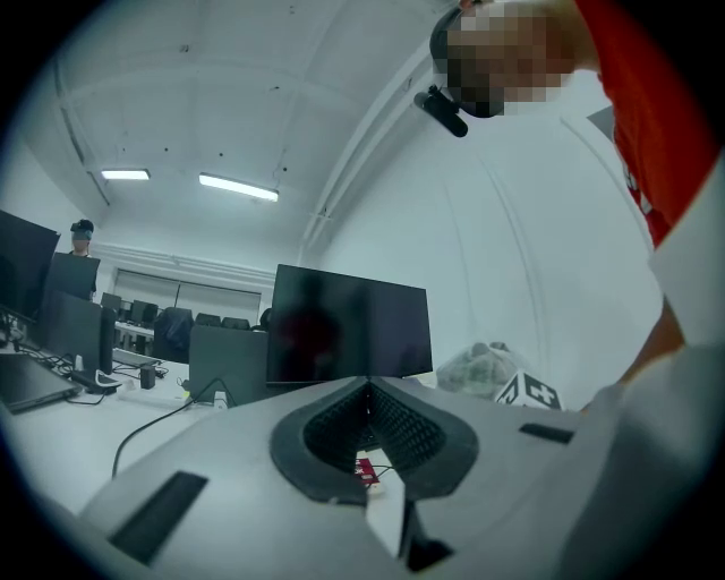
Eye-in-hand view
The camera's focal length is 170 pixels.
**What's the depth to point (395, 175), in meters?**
approx. 1.556 m

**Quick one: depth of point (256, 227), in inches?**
approx. 126.9 in

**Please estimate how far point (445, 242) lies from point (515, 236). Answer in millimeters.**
approx. 408 mm

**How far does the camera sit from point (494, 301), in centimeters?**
approx. 67.3 cm

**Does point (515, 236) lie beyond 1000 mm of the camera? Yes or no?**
no

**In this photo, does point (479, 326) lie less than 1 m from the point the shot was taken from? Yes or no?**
yes

